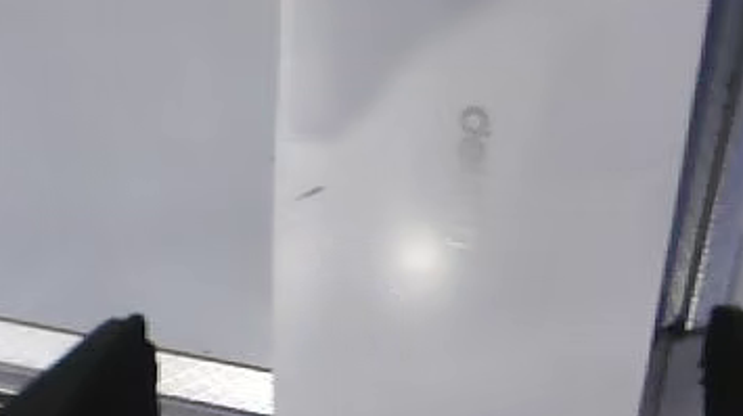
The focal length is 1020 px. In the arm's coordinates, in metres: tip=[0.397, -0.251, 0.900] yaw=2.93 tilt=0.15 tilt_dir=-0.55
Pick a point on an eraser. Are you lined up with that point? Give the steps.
Eraser: at (503, 99)
Going straight down, the gripper lands at: (456, 228)
Error right in the image ≈ 0.007 m
Error up in the image ≈ 0.021 m
Image right, in the arm's axes = (cos(yaw), sin(yaw)) = (cos(2.93), sin(2.93)) = (-0.978, 0.210)
Image up, in the arm's axes = (-sin(yaw), cos(yaw)) = (-0.210, -0.978)
Move = error right × image right + error up × image up = 0.007 × (-0.978, 0.210) + 0.021 × (-0.210, -0.978) = (-0.011, -0.019) m
New position = tip + move = (0.397, -0.251) + (-0.011, -0.019) = (0.386, -0.270) m
Distance to move = √((-0.011)² + (-0.019)²) = 0.022 m
Lined up (within 0.02 m)? 0.022 ≥ 0.02, so no
